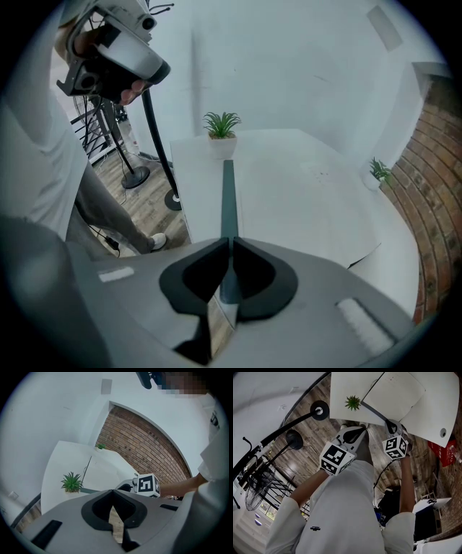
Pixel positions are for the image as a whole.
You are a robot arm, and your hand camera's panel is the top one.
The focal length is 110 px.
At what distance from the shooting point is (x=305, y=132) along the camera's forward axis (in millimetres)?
541

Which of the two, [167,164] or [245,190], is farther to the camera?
[167,164]

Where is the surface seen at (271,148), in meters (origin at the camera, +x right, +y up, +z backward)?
(0.111, 0.094, -0.274)

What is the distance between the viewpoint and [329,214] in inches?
4.95

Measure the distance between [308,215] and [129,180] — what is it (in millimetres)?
1706

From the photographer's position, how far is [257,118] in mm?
616

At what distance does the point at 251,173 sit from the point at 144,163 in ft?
6.11

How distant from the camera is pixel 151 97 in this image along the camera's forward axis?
2.538 ft

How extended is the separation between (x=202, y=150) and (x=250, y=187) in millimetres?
151

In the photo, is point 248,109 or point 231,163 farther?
point 248,109

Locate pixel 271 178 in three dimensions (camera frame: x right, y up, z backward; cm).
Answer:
(7.2, 0.9, -18.1)

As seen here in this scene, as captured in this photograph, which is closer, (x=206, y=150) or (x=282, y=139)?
(x=206, y=150)

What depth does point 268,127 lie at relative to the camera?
621 millimetres

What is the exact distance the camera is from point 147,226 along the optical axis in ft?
2.64

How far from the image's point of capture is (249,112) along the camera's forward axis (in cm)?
61.2

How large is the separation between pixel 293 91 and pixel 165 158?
36.59 inches

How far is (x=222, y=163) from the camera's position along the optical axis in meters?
0.21

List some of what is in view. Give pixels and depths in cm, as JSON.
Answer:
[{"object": "small plant", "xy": [222, 130], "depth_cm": 18.9}]
